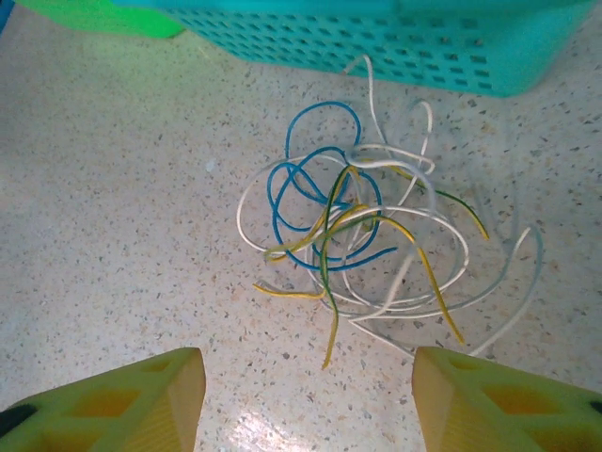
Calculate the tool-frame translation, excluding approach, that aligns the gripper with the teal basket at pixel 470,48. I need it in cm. 6.0 centimetres right; 7.3 centimetres up
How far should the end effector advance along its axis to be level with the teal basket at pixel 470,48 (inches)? roughly 3.2 inches
